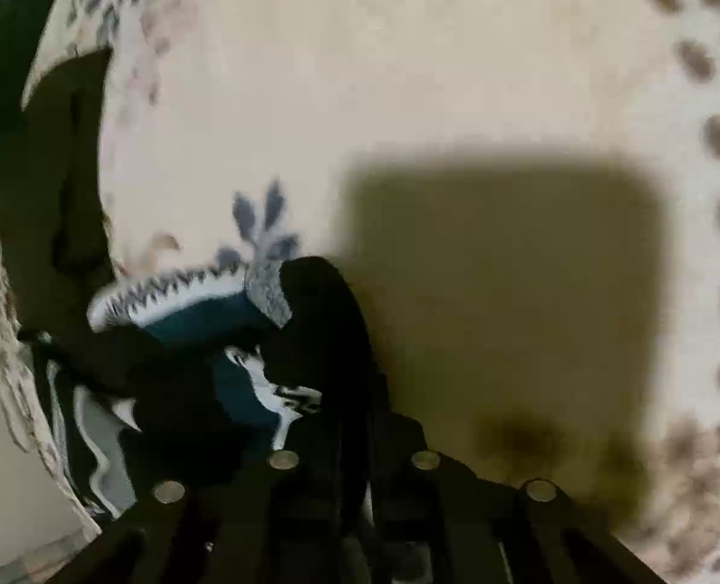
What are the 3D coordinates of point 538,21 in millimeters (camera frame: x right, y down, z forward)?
(51, -76, 76)

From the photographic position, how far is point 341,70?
0.109m

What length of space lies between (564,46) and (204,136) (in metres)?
0.143

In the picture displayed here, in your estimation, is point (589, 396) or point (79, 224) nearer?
point (589, 396)

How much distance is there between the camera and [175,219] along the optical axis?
0.532 ft

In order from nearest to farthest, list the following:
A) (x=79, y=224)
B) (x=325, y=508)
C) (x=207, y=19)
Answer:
1. (x=325, y=508)
2. (x=207, y=19)
3. (x=79, y=224)

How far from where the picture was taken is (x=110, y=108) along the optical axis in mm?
192

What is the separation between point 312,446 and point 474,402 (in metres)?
0.050

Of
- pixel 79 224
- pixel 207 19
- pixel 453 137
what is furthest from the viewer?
pixel 79 224

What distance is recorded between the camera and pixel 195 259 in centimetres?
15.8

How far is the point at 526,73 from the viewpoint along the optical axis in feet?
0.268

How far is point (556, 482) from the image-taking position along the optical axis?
95 mm

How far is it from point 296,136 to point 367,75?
0.033 meters

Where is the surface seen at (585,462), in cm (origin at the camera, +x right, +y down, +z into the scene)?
(6.9, 5.2, 8.9)

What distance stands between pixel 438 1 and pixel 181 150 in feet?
0.426

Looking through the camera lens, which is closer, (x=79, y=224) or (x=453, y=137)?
(x=453, y=137)

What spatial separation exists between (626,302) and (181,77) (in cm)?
20.7

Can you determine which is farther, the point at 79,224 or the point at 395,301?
the point at 79,224

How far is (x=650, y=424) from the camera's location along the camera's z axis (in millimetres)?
78

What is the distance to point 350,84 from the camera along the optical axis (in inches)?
4.27

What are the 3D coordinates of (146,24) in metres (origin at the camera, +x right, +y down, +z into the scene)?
(-0.140, -0.176, 0.167)

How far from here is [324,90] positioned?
0.114 meters

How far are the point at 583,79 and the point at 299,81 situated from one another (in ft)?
0.308
